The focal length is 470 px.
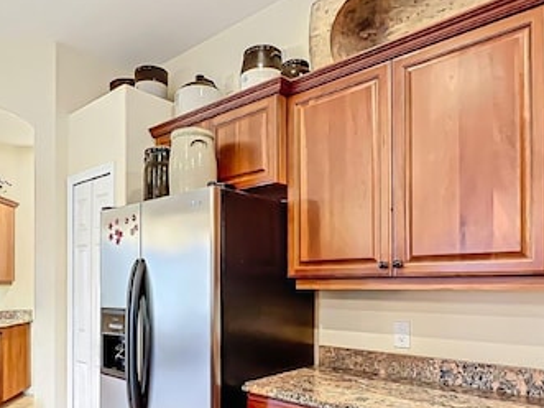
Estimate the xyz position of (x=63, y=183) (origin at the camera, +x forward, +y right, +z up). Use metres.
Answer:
(3.24, -1.49, 0.13)

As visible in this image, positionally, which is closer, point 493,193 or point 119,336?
point 493,193

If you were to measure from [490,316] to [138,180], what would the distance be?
6.94 ft

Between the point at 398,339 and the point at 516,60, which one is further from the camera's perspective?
the point at 398,339

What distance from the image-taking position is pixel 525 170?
1.73 m

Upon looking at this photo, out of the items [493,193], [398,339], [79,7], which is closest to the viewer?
[493,193]

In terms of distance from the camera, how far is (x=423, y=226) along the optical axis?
1.91 m

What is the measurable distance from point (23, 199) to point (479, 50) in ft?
17.7

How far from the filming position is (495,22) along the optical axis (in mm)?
1873

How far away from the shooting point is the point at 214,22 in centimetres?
328

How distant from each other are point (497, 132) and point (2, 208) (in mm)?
5158

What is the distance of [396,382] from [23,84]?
3156mm

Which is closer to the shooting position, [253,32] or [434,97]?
[434,97]

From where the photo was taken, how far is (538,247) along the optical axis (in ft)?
5.42

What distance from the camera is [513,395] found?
1870 millimetres

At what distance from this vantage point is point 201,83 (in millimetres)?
3081

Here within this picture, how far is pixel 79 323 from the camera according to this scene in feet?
9.94

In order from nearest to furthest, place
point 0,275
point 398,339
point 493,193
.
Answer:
point 493,193 < point 398,339 < point 0,275

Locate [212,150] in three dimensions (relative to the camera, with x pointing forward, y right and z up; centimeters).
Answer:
(250, -32, 26)

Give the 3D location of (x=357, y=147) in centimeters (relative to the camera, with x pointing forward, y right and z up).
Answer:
(214, 36, 23)

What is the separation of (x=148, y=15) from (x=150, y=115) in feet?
2.05

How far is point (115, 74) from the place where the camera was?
3.82 metres

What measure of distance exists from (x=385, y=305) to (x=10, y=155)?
5178 mm
